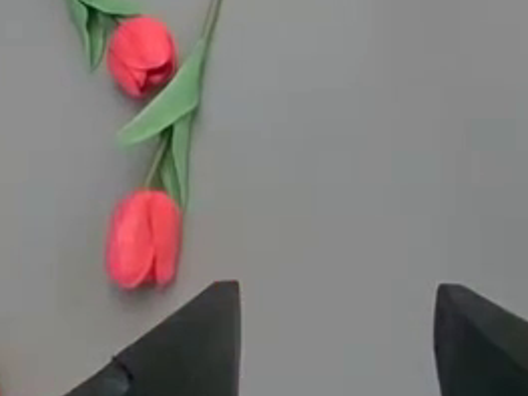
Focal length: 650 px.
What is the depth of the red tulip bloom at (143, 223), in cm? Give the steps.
True size ≈ 4.1 cm
Edge pixels: (143, 189), (143, 282)
Apparent size = 282 − 189 = 93 px
Depth = focal length × true size / apparent size = 650 × 4.1 / 93 = 28.7 cm
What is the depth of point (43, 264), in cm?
31.1
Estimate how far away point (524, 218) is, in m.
0.282
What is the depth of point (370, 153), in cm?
31.3
